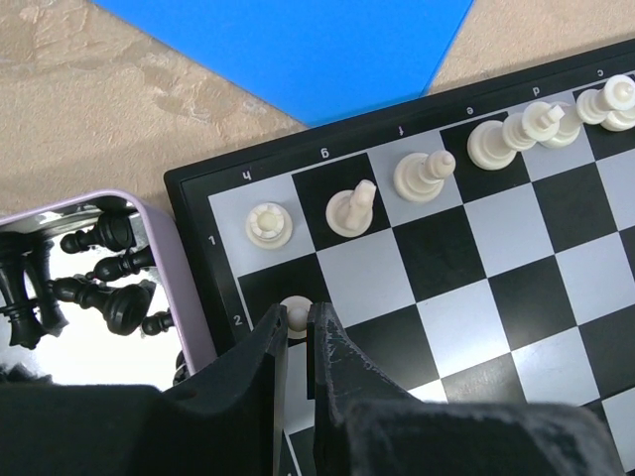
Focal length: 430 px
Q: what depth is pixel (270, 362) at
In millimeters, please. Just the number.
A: 91
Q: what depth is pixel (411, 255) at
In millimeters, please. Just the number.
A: 169
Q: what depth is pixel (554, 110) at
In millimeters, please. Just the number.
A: 129
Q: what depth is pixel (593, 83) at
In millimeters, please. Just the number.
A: 180
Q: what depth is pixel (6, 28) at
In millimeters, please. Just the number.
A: 176
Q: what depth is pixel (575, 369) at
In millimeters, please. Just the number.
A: 173
